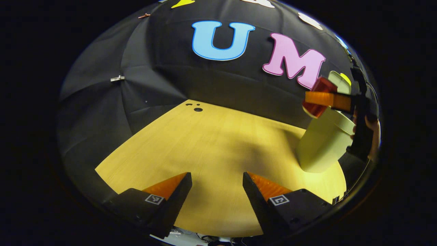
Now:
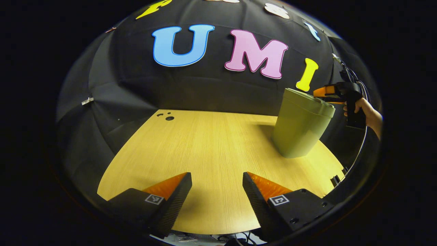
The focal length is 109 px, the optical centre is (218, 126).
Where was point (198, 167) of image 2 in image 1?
[216, 164]
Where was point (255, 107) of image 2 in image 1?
[286, 114]
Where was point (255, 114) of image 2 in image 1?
[283, 122]
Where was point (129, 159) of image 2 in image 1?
[147, 141]
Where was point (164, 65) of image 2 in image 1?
[202, 57]
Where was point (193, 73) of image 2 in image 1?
[230, 70]
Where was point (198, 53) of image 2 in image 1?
[237, 50]
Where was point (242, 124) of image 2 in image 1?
[269, 129]
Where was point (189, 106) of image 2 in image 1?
[220, 101]
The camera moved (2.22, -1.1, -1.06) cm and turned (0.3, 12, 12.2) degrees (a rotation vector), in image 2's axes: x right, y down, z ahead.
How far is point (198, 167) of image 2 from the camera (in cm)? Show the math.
Match in image 1: (216, 164)
Lens distortion: too large to triangulate
Depth ≈ 33.8 cm
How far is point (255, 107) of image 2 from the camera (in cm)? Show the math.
Match in image 1: (286, 114)
Lens distortion: too large to triangulate
Depth ≈ 68.0 cm
